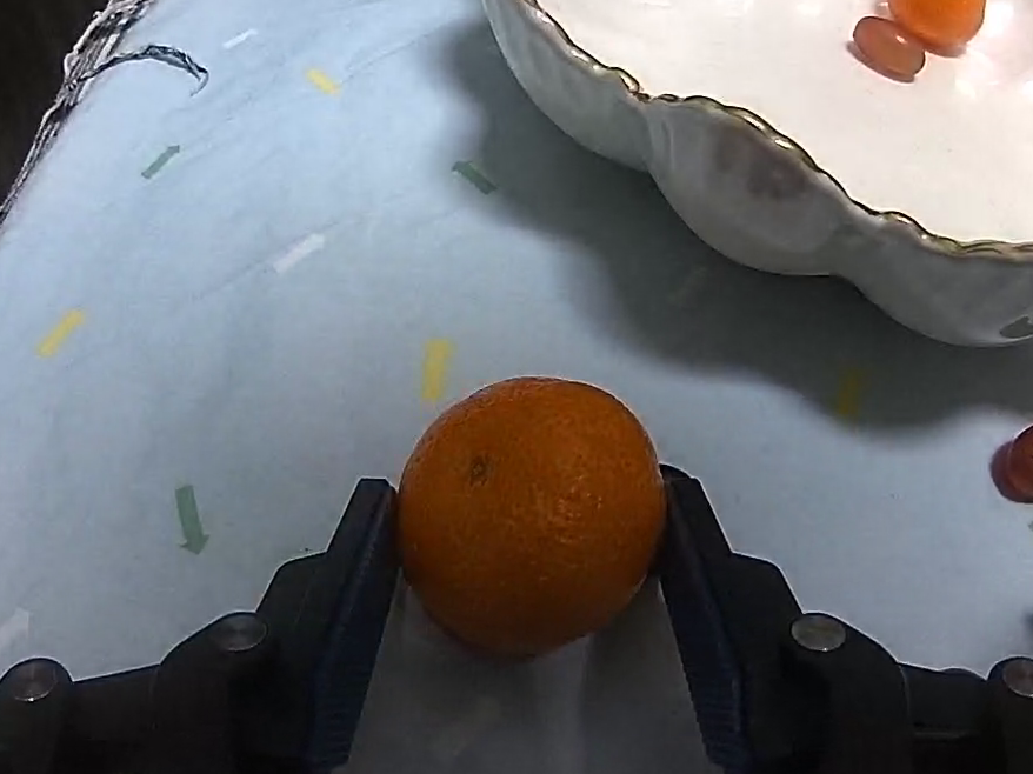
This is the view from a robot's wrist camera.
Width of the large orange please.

roughly 4.4 cm

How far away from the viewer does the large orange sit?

roughly 10.0 cm

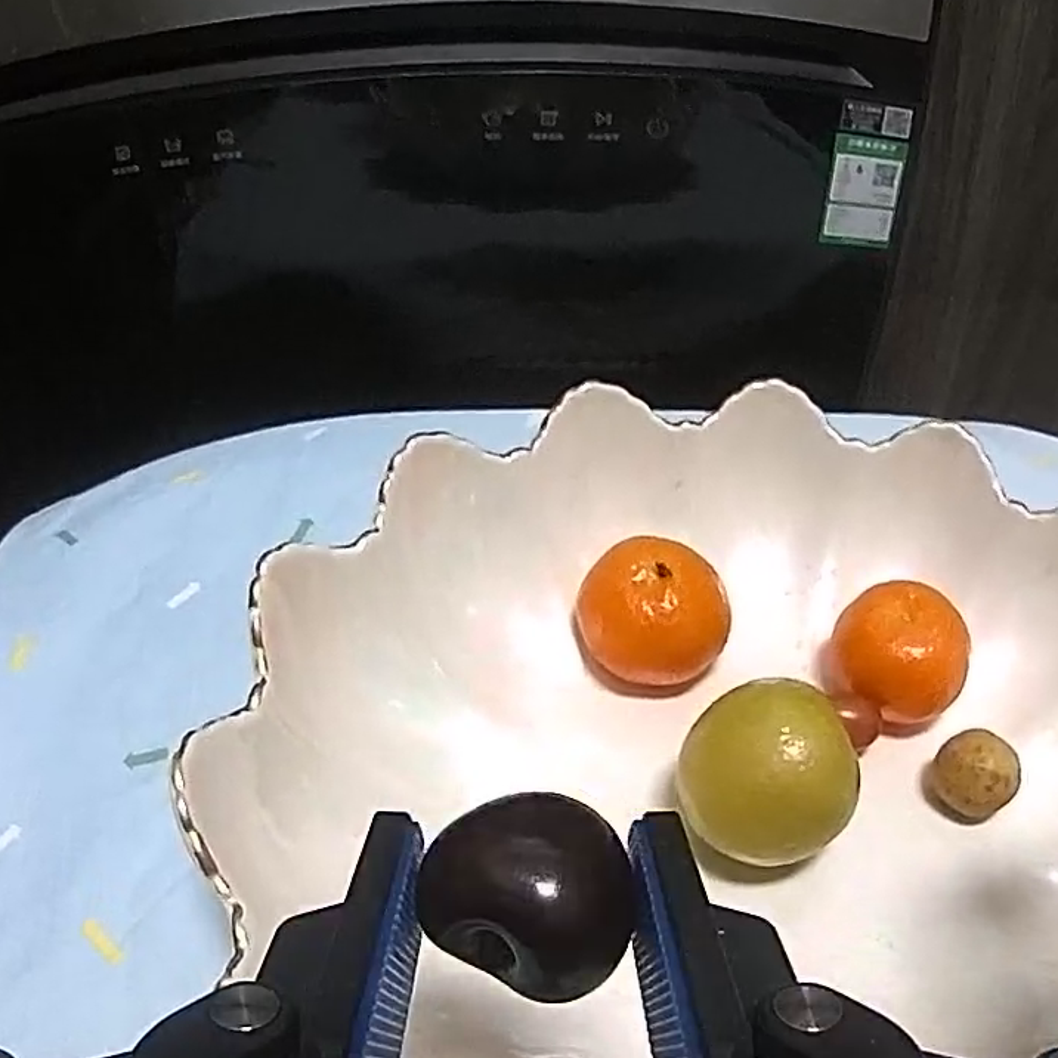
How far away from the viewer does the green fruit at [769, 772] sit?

roughly 20.7 cm

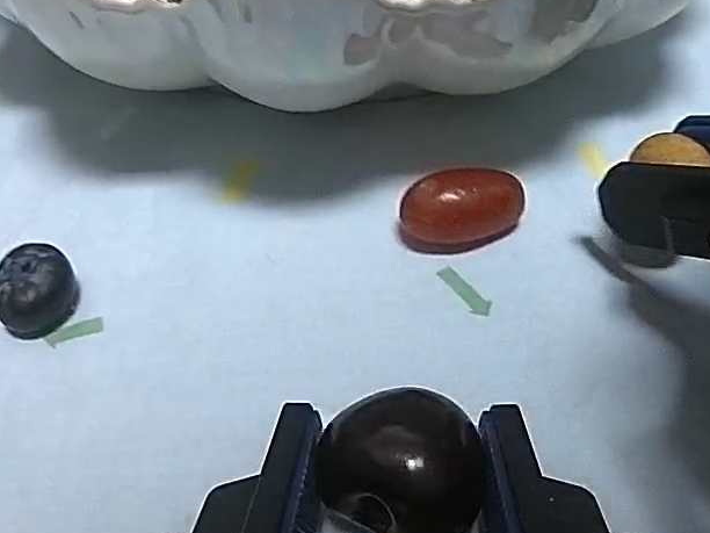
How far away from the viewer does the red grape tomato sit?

roughly 16.3 cm

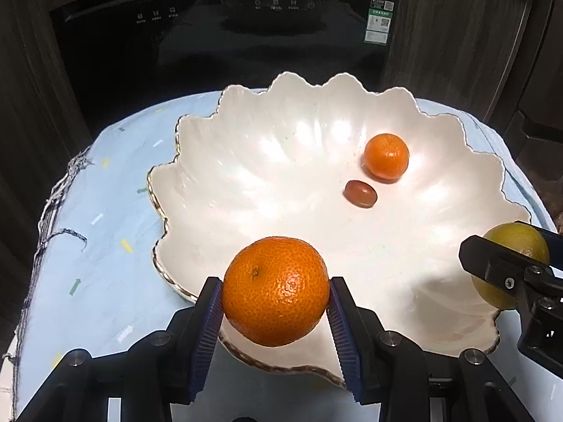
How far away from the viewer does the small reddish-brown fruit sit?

roughly 23.6 cm

